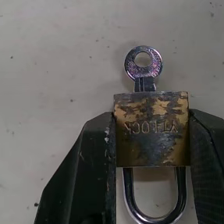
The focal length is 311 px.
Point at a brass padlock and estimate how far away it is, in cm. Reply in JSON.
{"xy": [150, 129], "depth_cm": 9.2}
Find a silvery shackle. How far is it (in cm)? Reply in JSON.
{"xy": [153, 201], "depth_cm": 10.1}
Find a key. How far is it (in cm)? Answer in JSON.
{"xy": [143, 65], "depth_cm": 10.9}
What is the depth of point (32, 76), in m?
0.112
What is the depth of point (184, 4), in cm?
11.4
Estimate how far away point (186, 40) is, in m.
0.111
